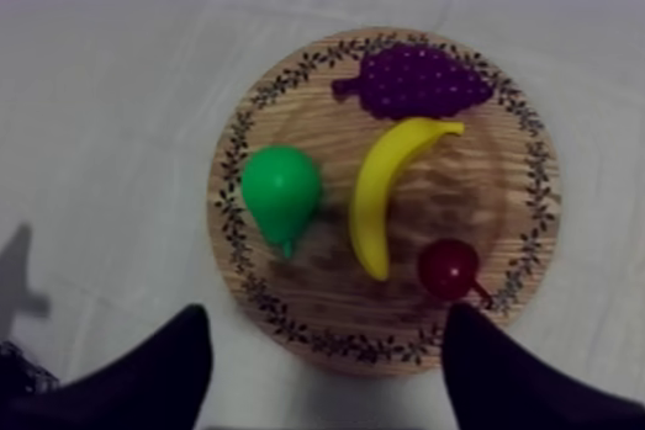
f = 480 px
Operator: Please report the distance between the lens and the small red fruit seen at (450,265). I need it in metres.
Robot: 0.349 m
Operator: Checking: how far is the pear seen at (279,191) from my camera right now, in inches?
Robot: 14.2 in
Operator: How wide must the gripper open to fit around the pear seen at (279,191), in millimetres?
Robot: 64 mm
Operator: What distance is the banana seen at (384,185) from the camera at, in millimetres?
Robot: 370 mm
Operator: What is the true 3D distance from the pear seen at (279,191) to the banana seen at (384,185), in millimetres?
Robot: 81 mm
